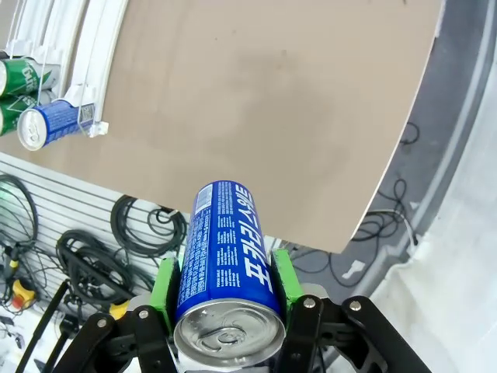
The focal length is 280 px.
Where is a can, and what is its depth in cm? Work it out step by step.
Pixel: (226, 241)
Opposite edges: (178, 288), (268, 264)
Apparent size = sqrt((268 - 178)**2 + (288 - 264)**2) = 93 px
Actual size ~ 4.3 cm
Distance from the camera = focal length * actual size / apparent size = 280 * 4.3 / 93 = 12.9 cm
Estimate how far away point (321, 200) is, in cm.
46.4
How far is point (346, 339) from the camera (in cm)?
9.1
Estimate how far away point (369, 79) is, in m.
0.386
